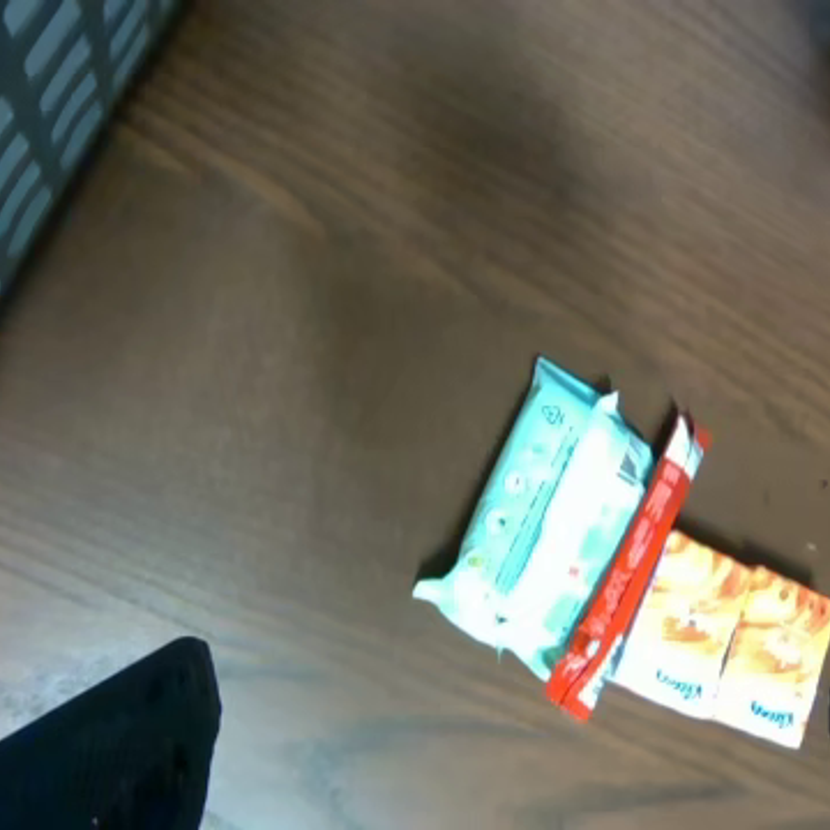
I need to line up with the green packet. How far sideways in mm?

right 22

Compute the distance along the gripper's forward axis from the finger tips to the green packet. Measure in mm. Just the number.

220

